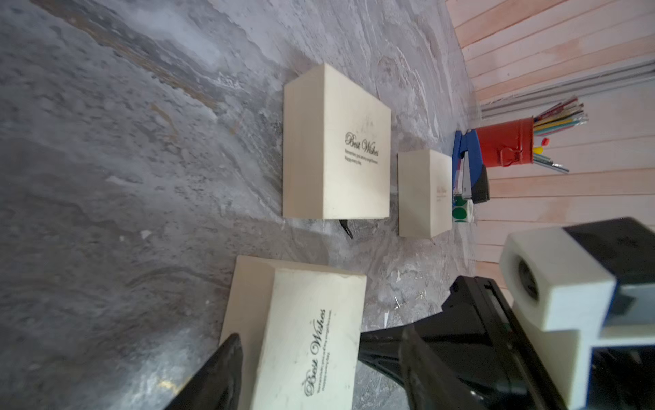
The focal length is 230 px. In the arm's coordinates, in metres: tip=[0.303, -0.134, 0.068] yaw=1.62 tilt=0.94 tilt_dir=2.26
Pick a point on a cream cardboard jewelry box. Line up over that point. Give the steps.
Cream cardboard jewelry box: at (294, 305)
Going straight down, the gripper lands at: (297, 328)
Offset right in the image ≈ -0.003 m
Offset up in the image ≈ 0.010 m
Image right, in the arm's axes = (cos(yaw), sin(yaw)) = (cos(1.62), sin(1.62)) = (-0.049, 0.999)
Image up, in the arm's axes = (-sin(yaw), cos(yaw)) = (-0.999, -0.049)
Move = offset right × image right + offset up × image up = -0.003 × (-0.049, 0.999) + 0.010 × (-0.999, -0.049) = (-0.010, -0.003) m
New position = tip + move = (0.303, -0.134) + (-0.010, -0.003) = (0.293, -0.137) m
Distance to move = √((-0.010)² + (-0.003)²) = 0.010 m
Lined up before moving (within 0.02 m)? 0.010 < 0.02, so yes
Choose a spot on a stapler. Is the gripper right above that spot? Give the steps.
Stapler: at (469, 174)
Going straight down, the gripper lands at: (297, 328)
Offset right in the image ≈ 0.410 m
Offset up in the image ≈ 0.120 m
Image right, in the arm's axes = (cos(yaw), sin(yaw)) = (cos(1.62), sin(1.62)) = (-0.049, 0.999)
Image up, in the arm's axes = (-sin(yaw), cos(yaw)) = (-0.999, -0.049)
Move = offset right × image right + offset up × image up = 0.410 × (-0.049, 0.999) + 0.120 × (-0.999, -0.049) = (-0.140, 0.404) m
New position = tip + move = (0.303, -0.134) + (-0.140, 0.404) = (0.163, 0.270) m
Distance to move = √((-0.140)² + 0.404²) = 0.428 m
Lined up (within 0.02 m)? 0.428 ≥ 0.02, so no
